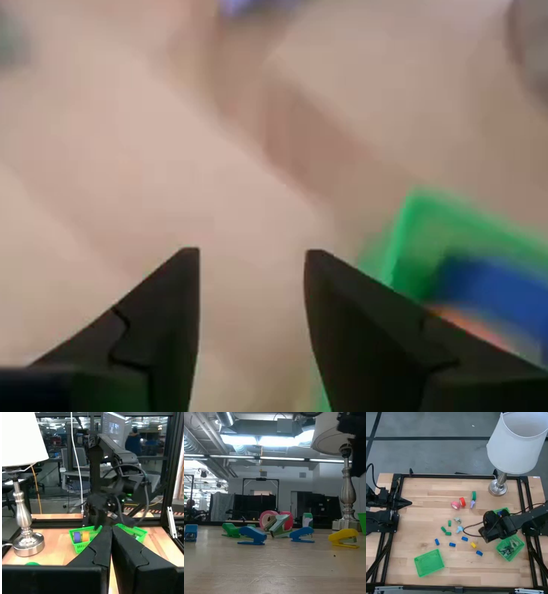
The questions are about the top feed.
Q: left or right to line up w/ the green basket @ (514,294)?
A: The green basket @ (514,294)? right.
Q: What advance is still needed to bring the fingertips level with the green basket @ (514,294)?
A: Approximately 7.6 cm.
